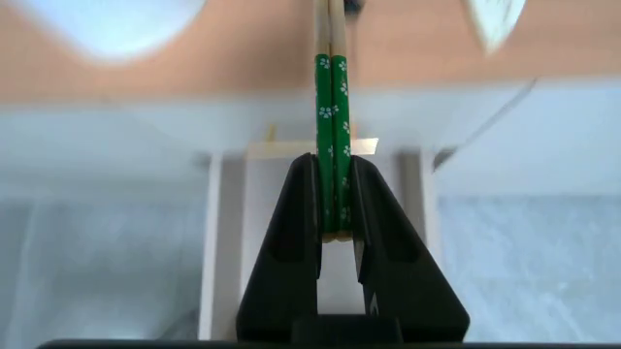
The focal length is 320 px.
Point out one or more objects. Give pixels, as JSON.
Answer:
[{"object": "green-ended chopsticks", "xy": [332, 87]}]

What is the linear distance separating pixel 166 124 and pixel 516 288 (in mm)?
1021

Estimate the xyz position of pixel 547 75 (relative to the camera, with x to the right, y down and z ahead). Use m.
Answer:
(0.204, -0.083, 0.267)

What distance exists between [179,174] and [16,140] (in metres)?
0.245

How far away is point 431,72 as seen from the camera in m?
0.268

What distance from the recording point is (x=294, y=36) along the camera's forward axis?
0.283 meters

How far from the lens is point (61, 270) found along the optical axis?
1.069 m

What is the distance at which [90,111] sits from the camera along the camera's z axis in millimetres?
334

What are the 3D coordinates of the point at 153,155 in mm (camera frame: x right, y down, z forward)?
(-239, -27, 490)

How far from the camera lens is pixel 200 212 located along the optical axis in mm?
1072

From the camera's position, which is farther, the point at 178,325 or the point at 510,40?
the point at 178,325

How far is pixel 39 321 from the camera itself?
3.401 ft

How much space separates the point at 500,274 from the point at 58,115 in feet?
3.548

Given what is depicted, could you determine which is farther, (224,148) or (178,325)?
(178,325)

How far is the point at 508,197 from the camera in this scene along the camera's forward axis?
96.8 cm

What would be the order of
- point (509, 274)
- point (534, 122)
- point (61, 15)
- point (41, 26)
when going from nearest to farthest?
point (61, 15)
point (41, 26)
point (534, 122)
point (509, 274)

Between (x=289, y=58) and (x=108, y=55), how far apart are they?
16.3 centimetres

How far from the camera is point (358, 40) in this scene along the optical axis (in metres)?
0.278
